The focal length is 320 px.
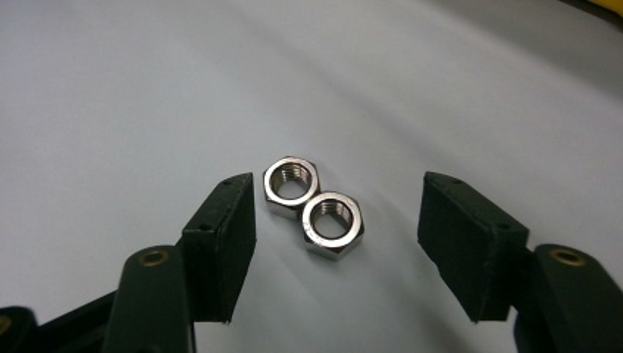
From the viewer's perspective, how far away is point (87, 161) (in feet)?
0.453

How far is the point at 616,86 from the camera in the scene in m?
0.145

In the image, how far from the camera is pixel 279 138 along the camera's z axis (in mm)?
139

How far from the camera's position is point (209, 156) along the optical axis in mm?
136

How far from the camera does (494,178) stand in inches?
4.93

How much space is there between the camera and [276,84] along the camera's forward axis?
15.5cm

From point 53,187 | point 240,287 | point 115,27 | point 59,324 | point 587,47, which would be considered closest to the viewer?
point 59,324

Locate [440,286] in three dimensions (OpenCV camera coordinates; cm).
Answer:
(4.4, 3.7, 10.7)

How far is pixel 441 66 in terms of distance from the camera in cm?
15.6

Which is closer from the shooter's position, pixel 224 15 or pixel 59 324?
pixel 59 324

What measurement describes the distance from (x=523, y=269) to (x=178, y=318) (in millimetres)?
68

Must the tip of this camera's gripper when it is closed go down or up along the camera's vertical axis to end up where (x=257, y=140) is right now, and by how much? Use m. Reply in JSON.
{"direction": "up", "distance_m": 0.022}

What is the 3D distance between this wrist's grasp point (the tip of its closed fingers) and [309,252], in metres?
0.023

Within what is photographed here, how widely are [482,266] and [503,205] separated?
2.44 inches

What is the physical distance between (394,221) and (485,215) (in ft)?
0.160

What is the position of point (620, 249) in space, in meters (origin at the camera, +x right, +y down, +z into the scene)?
(0.107, 0.025, 0.110)

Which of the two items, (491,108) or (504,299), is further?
(491,108)

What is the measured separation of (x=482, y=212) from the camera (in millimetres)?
73

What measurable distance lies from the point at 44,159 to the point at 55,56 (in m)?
0.070

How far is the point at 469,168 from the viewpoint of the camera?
0.128 m

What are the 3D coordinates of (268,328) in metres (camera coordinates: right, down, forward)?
(-0.014, 0.049, 0.103)

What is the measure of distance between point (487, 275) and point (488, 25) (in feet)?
0.504

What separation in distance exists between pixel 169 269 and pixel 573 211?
0.137m

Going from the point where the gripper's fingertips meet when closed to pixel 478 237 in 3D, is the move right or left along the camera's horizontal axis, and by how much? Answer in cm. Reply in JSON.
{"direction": "right", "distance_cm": 2.8}

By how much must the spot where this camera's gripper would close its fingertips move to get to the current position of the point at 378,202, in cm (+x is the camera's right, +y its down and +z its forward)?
(1.7, 0.3, 1.0)

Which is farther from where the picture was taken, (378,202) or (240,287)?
(378,202)

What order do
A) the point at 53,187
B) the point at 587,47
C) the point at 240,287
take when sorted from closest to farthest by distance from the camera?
the point at 240,287
the point at 53,187
the point at 587,47
